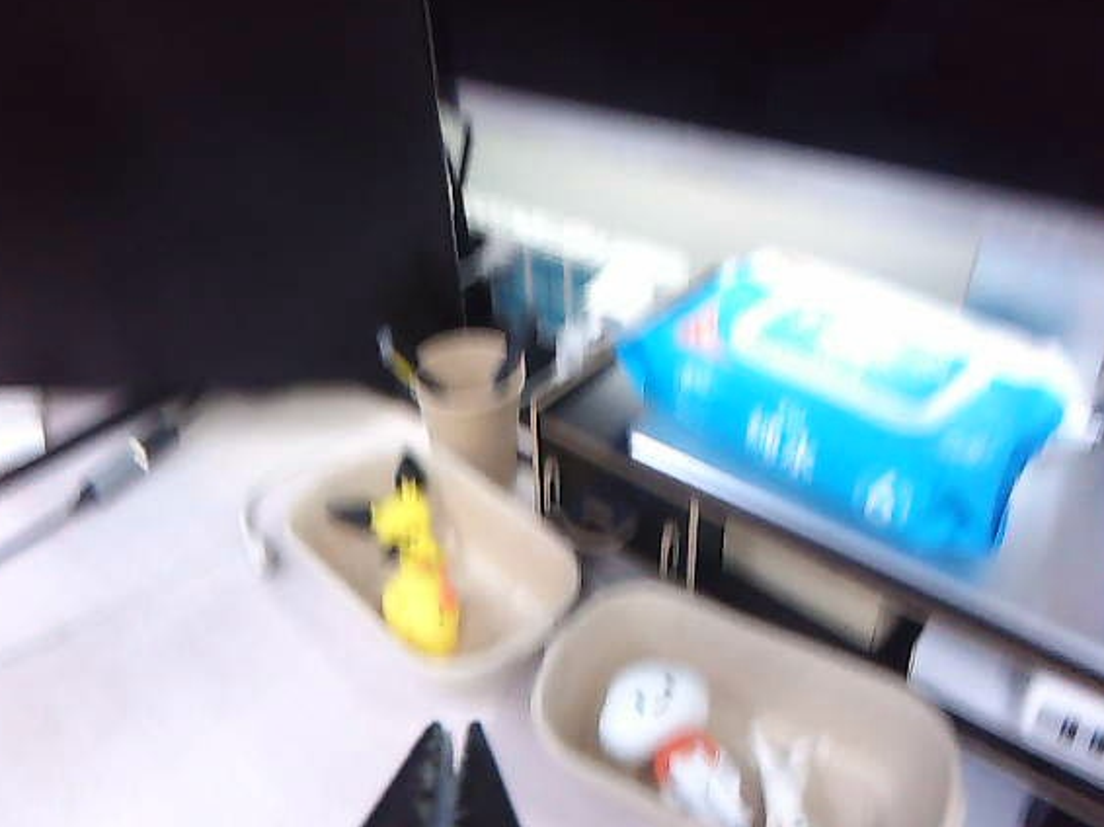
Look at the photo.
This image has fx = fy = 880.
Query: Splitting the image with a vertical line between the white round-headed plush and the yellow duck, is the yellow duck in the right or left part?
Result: left
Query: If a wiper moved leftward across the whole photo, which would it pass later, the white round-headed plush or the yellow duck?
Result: the yellow duck
